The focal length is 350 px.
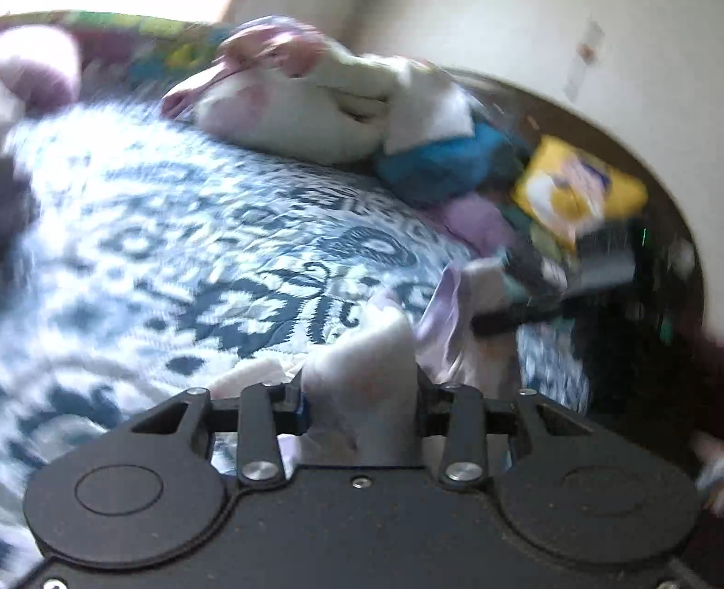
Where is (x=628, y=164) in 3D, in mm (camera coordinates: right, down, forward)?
(919, -448, 868)

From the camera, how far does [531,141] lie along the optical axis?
3.536ft

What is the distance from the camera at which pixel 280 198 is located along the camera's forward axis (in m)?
0.654

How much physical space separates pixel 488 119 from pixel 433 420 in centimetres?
115.1

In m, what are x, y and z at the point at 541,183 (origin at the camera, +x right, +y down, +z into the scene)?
(0.538, -0.330, 0.899)

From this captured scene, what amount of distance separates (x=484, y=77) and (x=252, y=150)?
3.285ft

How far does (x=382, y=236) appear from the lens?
0.690 metres

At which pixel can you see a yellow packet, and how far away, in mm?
(578, 196), 846 mm

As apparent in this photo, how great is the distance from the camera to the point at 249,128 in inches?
33.73

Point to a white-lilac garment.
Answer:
[361,385]

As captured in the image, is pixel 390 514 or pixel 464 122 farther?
pixel 464 122

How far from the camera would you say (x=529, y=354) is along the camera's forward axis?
511 mm

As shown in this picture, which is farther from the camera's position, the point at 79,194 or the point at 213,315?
the point at 79,194

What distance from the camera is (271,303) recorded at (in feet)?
1.242

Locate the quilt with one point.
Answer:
(199,233)

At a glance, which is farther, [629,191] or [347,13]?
[347,13]

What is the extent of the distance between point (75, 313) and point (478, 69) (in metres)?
1.608

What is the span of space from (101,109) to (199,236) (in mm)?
973

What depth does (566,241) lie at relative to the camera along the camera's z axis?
84.4 centimetres

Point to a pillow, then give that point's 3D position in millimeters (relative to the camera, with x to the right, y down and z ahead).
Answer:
(292, 117), at (-189, -478, 837)

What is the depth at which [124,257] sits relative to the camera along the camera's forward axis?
331 mm
